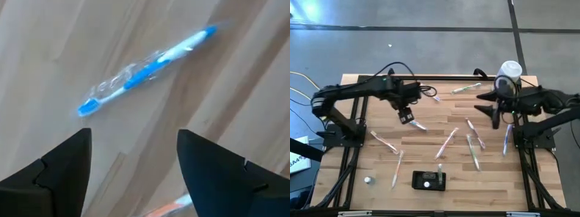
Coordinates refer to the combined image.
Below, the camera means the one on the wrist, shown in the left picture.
the blue toothbrush located at (145, 75) distance to camera ... 28.1 cm.
the spot at pixel (79, 43) depth estimate ... 27.5 cm.
estimated depth of the spot at pixel (169, 19) ... 27.2 cm.
larger camera distance the spot at pixel (206, 196) or the spot at pixel (65, 119) ... The spot at pixel (65, 119).
range to the spot at pixel (56, 108) ... 29.3 cm.
the spot at pixel (141, 101) depth value ... 29.5 cm.
the spot at pixel (193, 154) depth ... 9.2 cm.
measured distance the blue toothbrush located at (145, 75) to the spot at pixel (56, 108) ... 11.9 cm.
